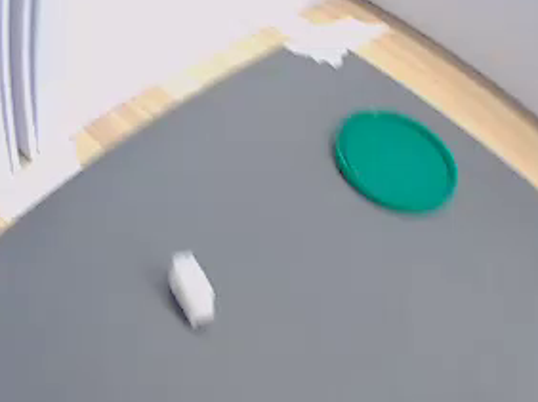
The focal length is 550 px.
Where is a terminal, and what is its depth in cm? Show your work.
Position in the image: (191, 290)
Edges: (173, 256), (210, 322)
Apparent size = √((210 − 173)² + (322 − 256)²) = 76 px
Physical size ≈ 3.6 cm
Depth = focal length × physical size / apparent size = 550 × 3.6 / 76 = 26.1 cm
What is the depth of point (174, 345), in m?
0.25
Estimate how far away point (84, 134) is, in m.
0.30
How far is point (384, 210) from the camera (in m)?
0.33
